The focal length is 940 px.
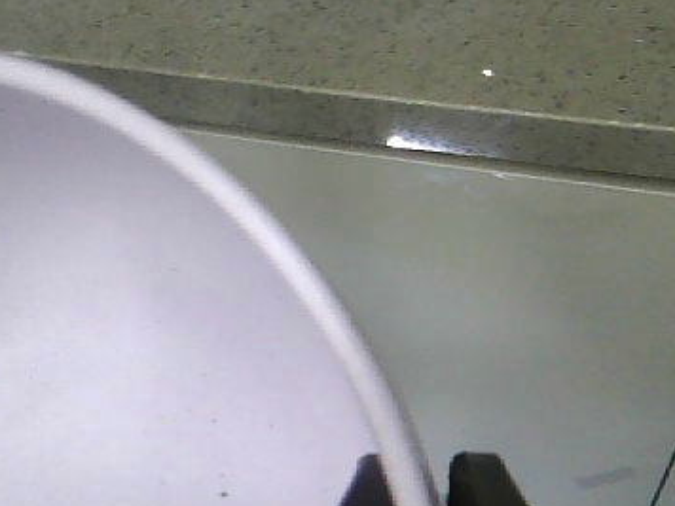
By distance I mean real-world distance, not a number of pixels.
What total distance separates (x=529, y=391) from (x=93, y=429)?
0.642 m

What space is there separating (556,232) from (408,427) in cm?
48.2

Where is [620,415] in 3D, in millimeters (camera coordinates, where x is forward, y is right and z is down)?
(772, 239, 138)

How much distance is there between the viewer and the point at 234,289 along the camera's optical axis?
5.58 inches

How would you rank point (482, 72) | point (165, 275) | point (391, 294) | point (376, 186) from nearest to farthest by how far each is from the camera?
point (165, 275) → point (482, 72) → point (376, 186) → point (391, 294)

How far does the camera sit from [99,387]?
0.158m

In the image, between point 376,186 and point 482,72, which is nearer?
point 482,72

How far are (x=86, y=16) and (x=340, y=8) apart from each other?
167 millimetres

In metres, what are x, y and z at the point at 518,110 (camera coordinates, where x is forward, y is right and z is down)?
(0.505, 0.098, -0.077)

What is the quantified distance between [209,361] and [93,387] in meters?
0.022

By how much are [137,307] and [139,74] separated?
44.2cm

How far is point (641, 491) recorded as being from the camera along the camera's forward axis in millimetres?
883

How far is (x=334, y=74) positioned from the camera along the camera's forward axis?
21.39 inches

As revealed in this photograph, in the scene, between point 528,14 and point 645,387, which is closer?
point 528,14

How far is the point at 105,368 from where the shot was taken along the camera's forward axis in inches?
6.19

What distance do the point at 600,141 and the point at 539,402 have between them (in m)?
0.338

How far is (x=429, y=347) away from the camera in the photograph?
732 millimetres

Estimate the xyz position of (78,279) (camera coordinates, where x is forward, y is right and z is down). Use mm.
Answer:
(152, -40, 4)

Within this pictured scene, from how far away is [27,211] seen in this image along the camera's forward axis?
14.4 cm

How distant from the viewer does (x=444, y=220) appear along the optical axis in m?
0.588

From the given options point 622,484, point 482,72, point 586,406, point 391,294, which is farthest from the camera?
point 622,484

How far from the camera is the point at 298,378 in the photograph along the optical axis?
0.143m
